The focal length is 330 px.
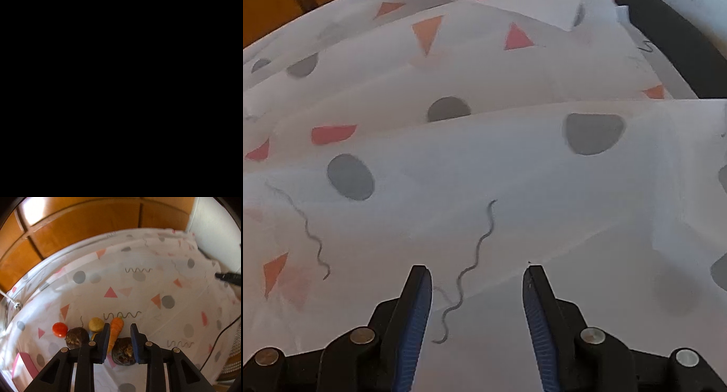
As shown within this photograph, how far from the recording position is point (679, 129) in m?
0.142

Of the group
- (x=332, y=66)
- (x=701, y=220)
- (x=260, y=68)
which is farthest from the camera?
(x=260, y=68)

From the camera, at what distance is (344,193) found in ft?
0.604

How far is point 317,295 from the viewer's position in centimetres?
17.6

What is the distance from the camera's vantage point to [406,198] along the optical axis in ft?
0.588

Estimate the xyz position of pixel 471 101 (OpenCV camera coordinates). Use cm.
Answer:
(-1.0, -6.9, 22.7)

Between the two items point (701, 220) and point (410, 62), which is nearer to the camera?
point (701, 220)

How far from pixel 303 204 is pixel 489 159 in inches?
5.20

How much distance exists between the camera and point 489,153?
0.161 metres

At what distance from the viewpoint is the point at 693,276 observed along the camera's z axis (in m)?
0.153

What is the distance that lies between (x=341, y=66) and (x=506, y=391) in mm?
250

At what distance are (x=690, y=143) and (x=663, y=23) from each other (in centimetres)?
20.7

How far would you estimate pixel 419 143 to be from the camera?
16.4cm

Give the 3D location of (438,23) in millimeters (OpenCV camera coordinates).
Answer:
(-36, -137, 229)

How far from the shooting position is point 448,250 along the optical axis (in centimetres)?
17.9

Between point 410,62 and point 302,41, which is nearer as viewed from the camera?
point 410,62

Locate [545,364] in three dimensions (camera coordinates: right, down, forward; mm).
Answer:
(17, 46, 78)

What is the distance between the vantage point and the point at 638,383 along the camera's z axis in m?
0.064

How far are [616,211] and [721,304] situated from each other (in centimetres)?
9.0

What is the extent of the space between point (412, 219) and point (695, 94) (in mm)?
245

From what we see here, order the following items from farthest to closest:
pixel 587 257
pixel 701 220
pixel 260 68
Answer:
1. pixel 260 68
2. pixel 587 257
3. pixel 701 220

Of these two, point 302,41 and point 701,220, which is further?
point 302,41

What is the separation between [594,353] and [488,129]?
11.6 centimetres
